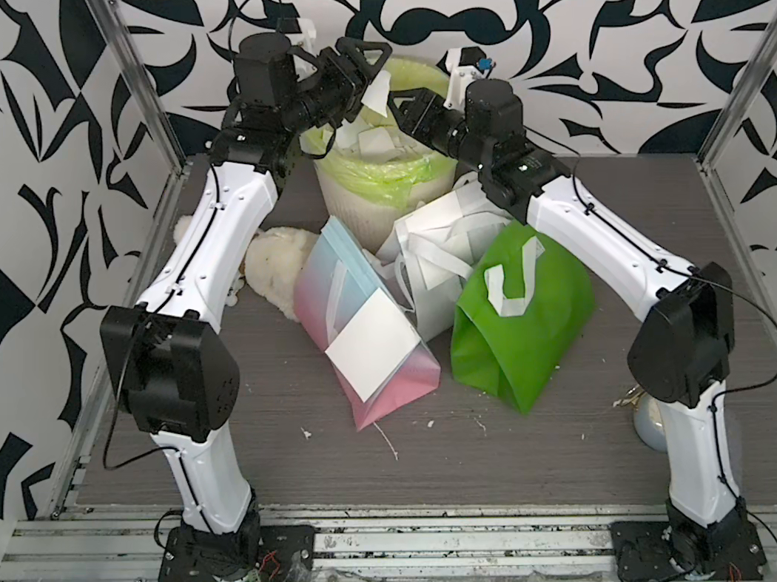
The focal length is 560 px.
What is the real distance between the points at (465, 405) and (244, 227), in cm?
50.2
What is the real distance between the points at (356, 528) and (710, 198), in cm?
96.1
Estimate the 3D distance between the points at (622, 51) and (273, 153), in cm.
79.0
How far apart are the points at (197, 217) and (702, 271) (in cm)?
49.6
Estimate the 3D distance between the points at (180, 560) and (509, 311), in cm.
54.9
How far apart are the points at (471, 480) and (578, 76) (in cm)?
78.7
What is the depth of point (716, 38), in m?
1.076
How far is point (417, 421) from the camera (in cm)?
87.4
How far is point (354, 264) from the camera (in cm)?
78.8
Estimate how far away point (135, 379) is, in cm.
48.7
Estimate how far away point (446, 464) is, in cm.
83.3
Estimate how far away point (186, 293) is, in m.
0.491
